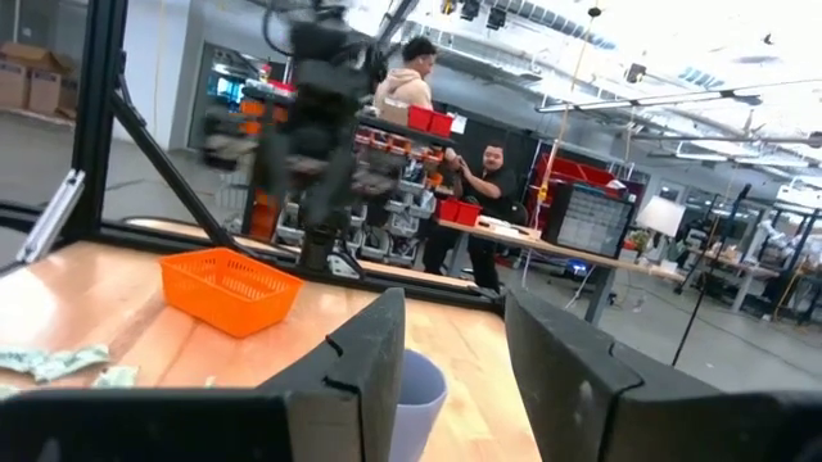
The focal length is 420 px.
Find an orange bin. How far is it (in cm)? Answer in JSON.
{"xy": [221, 271], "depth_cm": 58.8}
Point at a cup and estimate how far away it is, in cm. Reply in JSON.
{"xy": [424, 389], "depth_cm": 34.2}
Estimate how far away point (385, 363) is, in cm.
7.7
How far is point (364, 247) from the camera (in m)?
2.354
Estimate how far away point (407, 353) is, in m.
0.358
